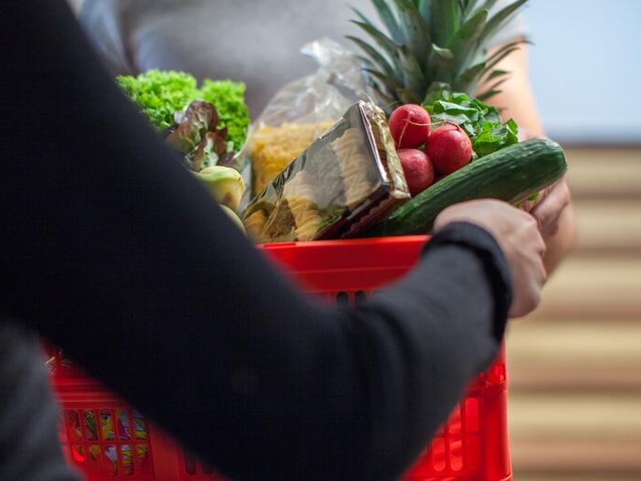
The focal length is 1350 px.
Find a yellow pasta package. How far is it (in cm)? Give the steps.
Pixel: (302, 112)
Edges: (243, 205), (352, 53)
Apparent span = sqrt((352 - 243)**2 + (205 - 53)**2) = 187 px
Physical span ~ 22.4 cm
Distance from the camera = focal length * physical span / apparent span = 1350 * 22.4 / 187 = 161.7 cm
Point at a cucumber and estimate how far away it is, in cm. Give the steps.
Pixel: (481, 183)
Edges: (366, 234), (564, 152)
Apparent span = sqrt((564 - 366)**2 + (234 - 152)**2) = 214 px
Physical span ~ 20.3 cm
Distance from the camera = focal length * physical span / apparent span = 1350 * 20.3 / 214 = 128.1 cm
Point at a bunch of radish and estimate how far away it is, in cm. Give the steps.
Pixel: (433, 145)
Edges: (392, 113), (453, 171)
Apparent span = sqrt((453 - 392)**2 + (171 - 113)**2) = 84 px
Physical span ~ 8.4 cm
Distance from the camera = focal length * physical span / apparent span = 1350 * 8.4 / 84 = 135.0 cm
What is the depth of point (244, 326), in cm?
98.1
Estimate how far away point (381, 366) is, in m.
1.014
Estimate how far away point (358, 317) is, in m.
1.029
